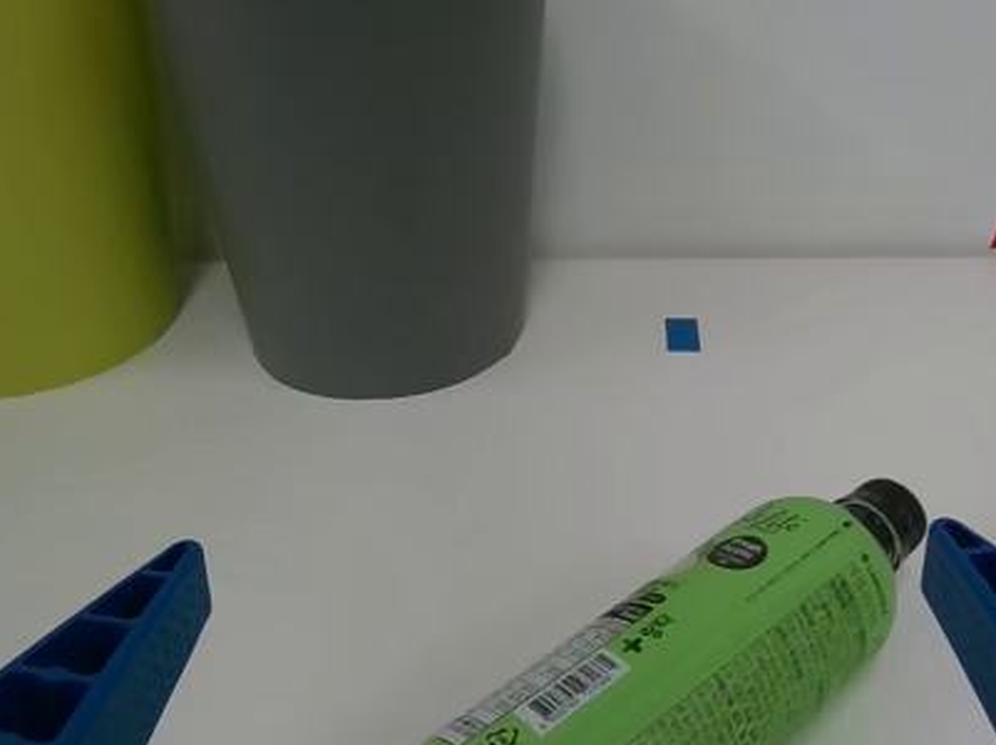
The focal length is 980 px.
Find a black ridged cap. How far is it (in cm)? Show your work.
Position in the image: (892, 515)
Endpoints: (865, 486), (916, 546)
Size in pixels = √((916 - 865)² + (546 - 486)²) = 79 px
Actual size ≈ 2.8 cm
Depth = focal length · actual size / size in pixels = 980 · 2.8 / 79 = 34.7 cm
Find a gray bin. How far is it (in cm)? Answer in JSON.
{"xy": [361, 130], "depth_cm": 43.2}
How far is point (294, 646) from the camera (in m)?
0.361
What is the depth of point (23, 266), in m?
0.487
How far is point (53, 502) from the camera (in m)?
0.437
